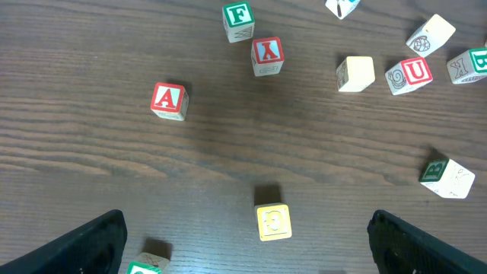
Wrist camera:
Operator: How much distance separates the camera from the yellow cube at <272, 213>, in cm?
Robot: 23.3
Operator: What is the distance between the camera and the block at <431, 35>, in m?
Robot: 0.281
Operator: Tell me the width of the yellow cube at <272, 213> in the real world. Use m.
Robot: 0.030
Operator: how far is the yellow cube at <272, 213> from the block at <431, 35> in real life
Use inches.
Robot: 10.7
